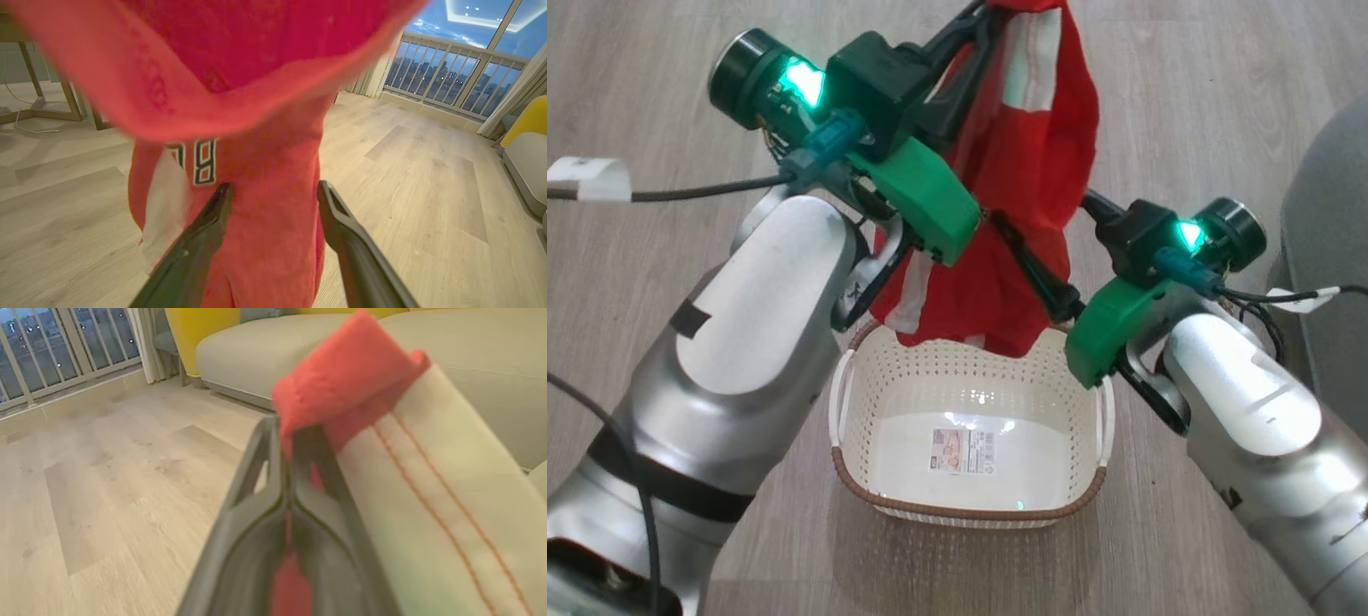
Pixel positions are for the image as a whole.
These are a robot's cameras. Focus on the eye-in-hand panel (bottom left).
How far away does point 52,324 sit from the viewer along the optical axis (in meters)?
3.769

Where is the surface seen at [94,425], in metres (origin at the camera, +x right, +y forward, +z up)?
(-1.149, 3.159, 0.241)

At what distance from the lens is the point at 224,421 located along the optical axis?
2514 mm

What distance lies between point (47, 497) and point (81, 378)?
201.7 centimetres

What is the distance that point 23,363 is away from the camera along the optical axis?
3.724 metres

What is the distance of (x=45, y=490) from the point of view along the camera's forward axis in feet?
7.440

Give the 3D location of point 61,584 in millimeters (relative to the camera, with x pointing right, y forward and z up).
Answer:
(-619, 1517, -349)

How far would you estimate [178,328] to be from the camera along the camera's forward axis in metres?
3.065

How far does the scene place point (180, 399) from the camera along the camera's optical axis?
10.329 ft

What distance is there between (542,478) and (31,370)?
12.812ft

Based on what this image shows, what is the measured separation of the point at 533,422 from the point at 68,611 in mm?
1262

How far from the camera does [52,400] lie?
373.2cm

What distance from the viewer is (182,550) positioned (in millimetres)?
1505

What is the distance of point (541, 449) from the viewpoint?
3.490 ft

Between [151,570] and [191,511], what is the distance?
0.300 metres

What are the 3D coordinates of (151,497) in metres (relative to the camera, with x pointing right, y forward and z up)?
(-0.462, 1.893, -0.126)
